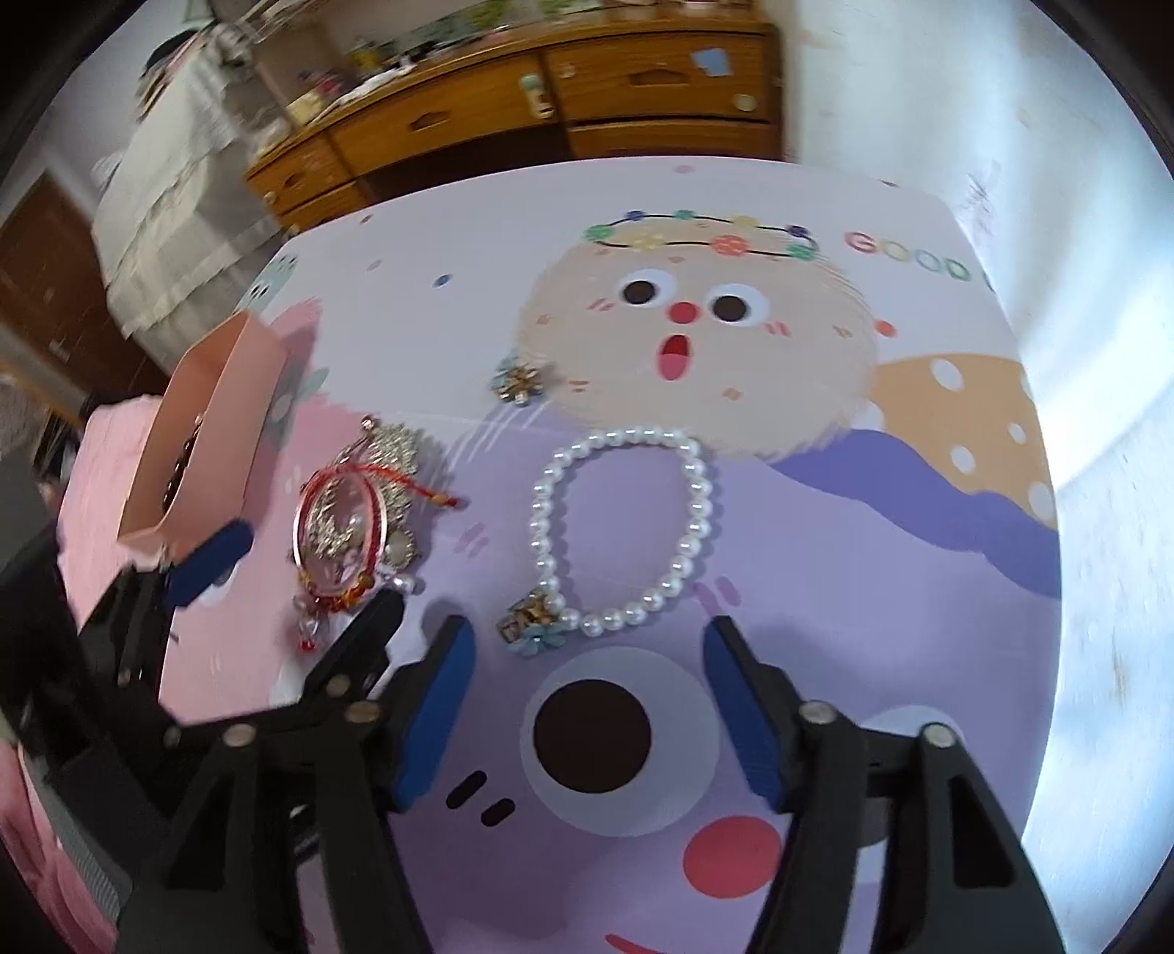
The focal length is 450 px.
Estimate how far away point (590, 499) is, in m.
0.17
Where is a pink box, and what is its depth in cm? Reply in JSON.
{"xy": [226, 379], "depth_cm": 20.8}
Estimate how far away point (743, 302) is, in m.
0.19
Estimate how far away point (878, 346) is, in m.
0.16
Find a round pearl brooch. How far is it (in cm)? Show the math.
Pixel: (540, 621)
Edges: (590, 637), (642, 427)
Apparent size = √((642 − 590)² + (637 − 427)²) = 216 px
Real size ≈ 8.0 cm
Distance = focal length × real size ÷ apparent size = 450 × 8.0 ÷ 216 = 16.7 cm
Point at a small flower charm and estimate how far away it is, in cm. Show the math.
Pixel: (515, 382)
Edges: (500, 399), (532, 367)
Apparent size = √((532 − 500)² + (399 − 367)²) = 45 px
Real size ≈ 2.0 cm
Distance = focal length × real size ÷ apparent size = 450 × 2.0 ÷ 45 = 20.0 cm
